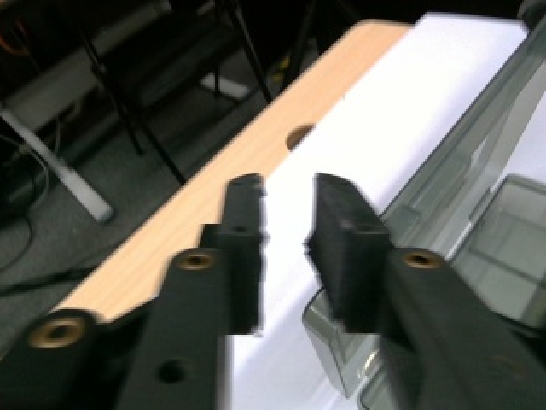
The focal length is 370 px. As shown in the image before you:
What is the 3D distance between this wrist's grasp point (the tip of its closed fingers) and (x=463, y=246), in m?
0.198

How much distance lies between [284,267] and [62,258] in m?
1.220

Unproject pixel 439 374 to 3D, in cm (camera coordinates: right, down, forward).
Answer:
(2.3, 2.3, 5.1)

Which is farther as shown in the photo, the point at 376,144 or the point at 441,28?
the point at 441,28

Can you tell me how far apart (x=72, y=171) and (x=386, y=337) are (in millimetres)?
1667

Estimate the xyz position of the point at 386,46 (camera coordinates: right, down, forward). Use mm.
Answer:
(156, -217, 511)

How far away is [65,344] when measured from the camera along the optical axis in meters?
0.057

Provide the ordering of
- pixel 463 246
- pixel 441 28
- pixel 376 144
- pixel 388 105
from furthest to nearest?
pixel 441 28 > pixel 388 105 > pixel 376 144 > pixel 463 246

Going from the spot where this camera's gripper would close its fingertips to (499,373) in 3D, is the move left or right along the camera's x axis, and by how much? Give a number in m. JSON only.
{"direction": "right", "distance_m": 0.023}

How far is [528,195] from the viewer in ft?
0.892

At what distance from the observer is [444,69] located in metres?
0.419

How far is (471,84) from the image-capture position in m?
0.394

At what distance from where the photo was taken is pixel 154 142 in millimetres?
1122

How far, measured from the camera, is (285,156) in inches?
17.04

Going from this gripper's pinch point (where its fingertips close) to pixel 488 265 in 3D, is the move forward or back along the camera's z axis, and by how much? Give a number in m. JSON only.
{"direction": "forward", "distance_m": 0.165}

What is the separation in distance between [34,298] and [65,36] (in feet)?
3.172

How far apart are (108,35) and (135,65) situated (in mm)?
413

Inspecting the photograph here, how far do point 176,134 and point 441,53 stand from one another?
1272 mm

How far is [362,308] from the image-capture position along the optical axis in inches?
3.34

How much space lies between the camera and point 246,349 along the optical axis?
0.285 meters

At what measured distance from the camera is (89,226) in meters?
1.338

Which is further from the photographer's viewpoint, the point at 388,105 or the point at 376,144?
the point at 388,105

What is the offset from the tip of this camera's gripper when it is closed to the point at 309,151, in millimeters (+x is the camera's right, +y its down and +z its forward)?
(32, -59, 281)

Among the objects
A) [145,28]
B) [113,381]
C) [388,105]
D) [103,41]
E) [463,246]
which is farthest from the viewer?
[103,41]

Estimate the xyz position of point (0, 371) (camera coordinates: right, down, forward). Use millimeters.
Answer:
(-39, 24, 52)

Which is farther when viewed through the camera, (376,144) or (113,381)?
(376,144)

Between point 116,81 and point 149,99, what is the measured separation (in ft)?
0.432
